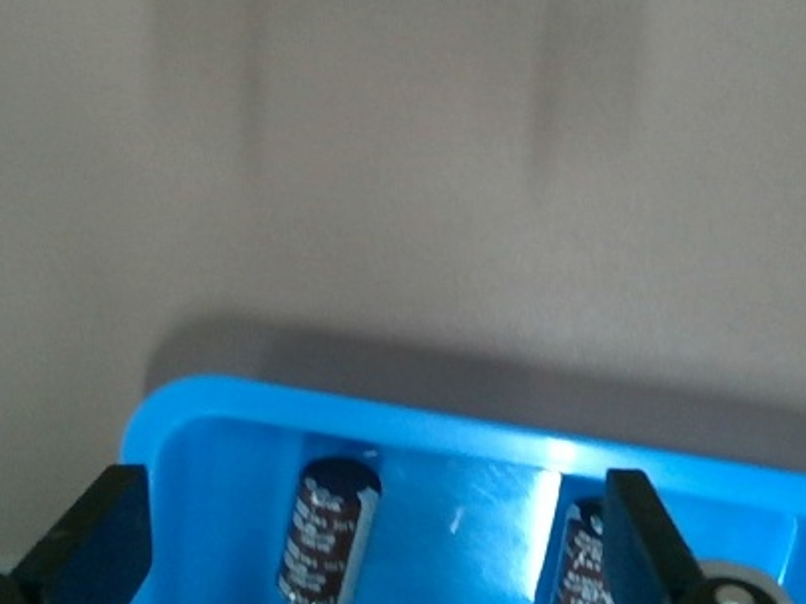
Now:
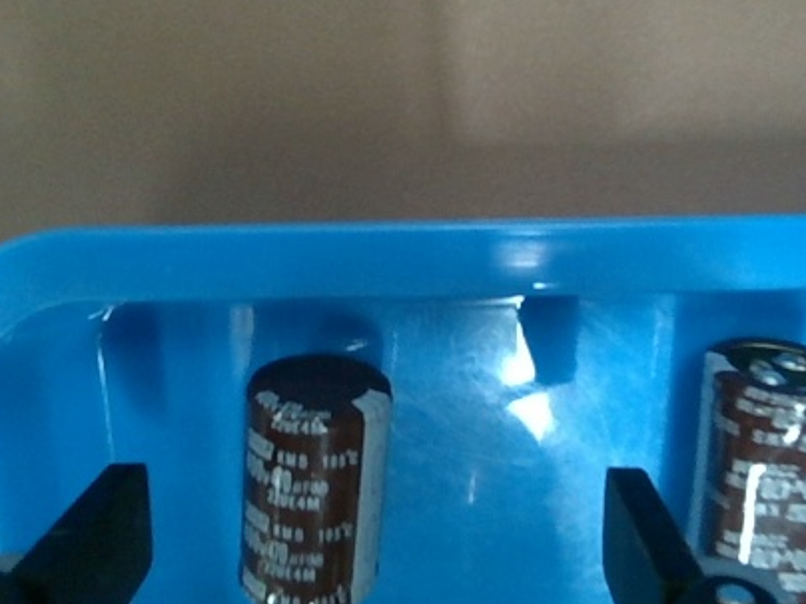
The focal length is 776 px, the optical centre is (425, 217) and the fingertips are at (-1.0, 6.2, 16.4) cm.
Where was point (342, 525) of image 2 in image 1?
[339, 562]
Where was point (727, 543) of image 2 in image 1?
out of view
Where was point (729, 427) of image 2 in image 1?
[569, 552]
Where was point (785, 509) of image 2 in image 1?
out of view
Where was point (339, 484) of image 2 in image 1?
[341, 540]
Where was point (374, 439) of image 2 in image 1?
[365, 517]
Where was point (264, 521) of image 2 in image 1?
[296, 551]
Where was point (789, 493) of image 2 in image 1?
[597, 598]
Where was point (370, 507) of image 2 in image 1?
[356, 555]
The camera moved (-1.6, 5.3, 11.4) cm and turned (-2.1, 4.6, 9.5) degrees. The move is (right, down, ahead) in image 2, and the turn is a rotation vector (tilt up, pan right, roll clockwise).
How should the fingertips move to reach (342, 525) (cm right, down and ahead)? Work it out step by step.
Same point in image 1: (339, 562)
Lens distortion: small, but the point shifts too little to triangulate reliably
Depth ≈ 15.4 cm
Right of the camera = (x - centre x) × depth / focal length = (342 - 425) × 15.4 / 776 = -1.6 cm
Down from the camera = (y - centre y) × depth / focal length = (525 - 217) × 15.4 / 776 = 6.1 cm
From the fingertips = (right, down, depth) - fingertips = (-1.6, 6.1, 15.4) - (-1.0, 6.2, 16.4) = (-0.6, -0.1, -1.0) cm
Would the fingertips close on that exact spot? yes
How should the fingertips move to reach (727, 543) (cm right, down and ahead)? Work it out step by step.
Same point in image 1: out of view, so can't triangulate
Depth ≈ 15.8 cm
Right of the camera = (x - centre x) × depth / focal length = (727 - 425) × 15.8 / 776 = 6.1 cm
Down from the camera = (y - centre y) × depth / focal length = (543 - 217) × 15.8 / 776 = 6.6 cm
From the fingertips = (right, down, depth) - fingertips = (6.1, 6.6, 15.8) - (-1.0, 6.2, 16.4) = (7.1, 0.4, -0.6) cm
Would the fingertips close on that exact spot? no
